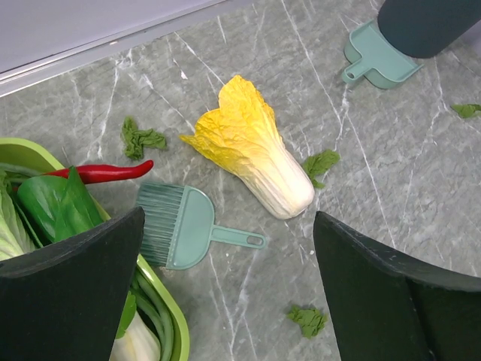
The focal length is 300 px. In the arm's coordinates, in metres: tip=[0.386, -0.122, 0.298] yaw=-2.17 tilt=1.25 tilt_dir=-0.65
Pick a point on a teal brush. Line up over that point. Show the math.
Teal brush: at (179, 229)
Where the gripper would land: (205, 266)
Offset right in the image ≈ -0.040 m
Offset up in the image ≈ 0.050 m
Image right, in the arm's axes = (cos(yaw), sin(yaw)) = (cos(-2.17), sin(-2.17)) = (-0.564, -0.826)
Image up, in the arm's axes = (-sin(yaw), cos(yaw)) = (0.826, -0.564)
Move = offset right × image right + offset up × image up = -0.040 × (-0.564, -0.826) + 0.050 × (0.826, -0.564) = (0.064, 0.005) m
New position = tip + move = (0.386, -0.122) + (0.064, 0.005) = (0.450, -0.117) m
Length of the move = √(0.064² + 0.005²) = 0.064 m
Lined up to begin with (within 0.02 m)? 0.064 ≥ 0.02, so no
